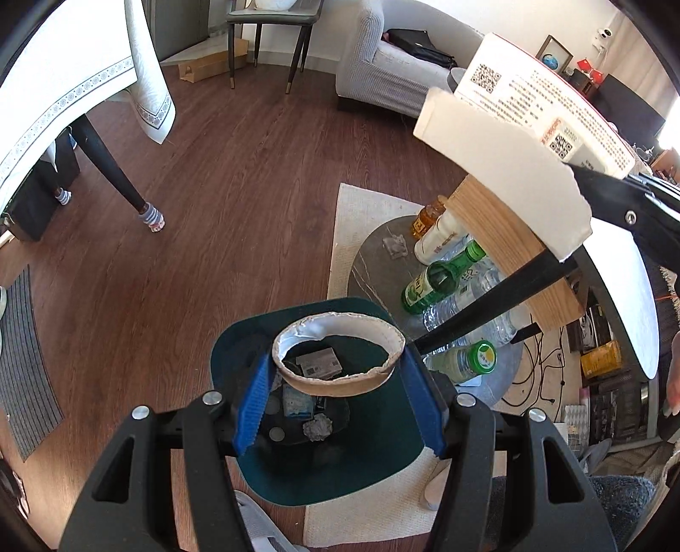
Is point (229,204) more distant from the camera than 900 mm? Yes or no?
no
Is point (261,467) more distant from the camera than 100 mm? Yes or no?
yes
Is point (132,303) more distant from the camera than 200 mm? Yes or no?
yes
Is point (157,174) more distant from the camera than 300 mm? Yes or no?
yes
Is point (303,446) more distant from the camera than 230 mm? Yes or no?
yes
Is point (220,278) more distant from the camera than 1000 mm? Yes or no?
no
